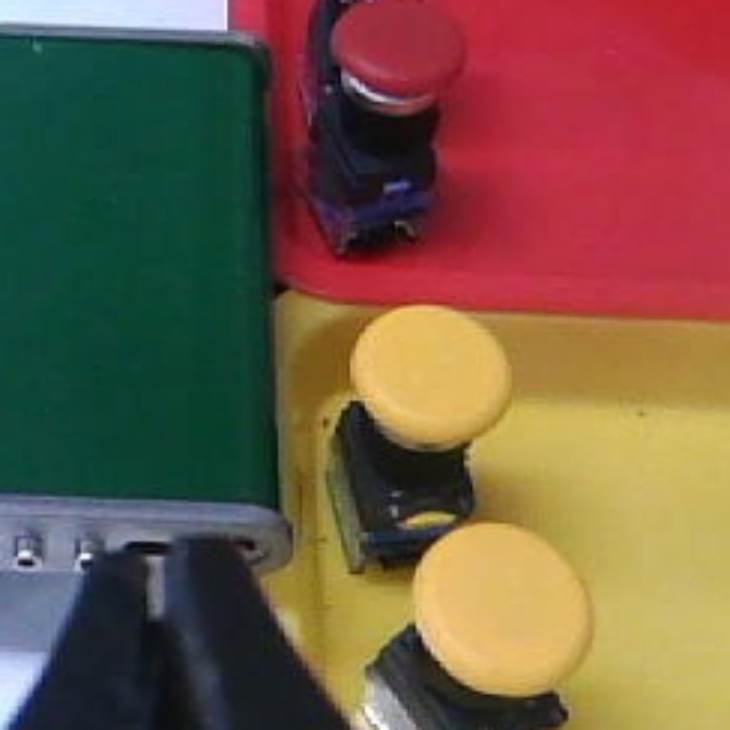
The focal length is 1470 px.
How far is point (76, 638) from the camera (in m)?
0.096
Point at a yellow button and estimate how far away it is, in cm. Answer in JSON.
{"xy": [501, 605], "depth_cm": 31.1}
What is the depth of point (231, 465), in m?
0.337
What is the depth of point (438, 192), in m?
0.477
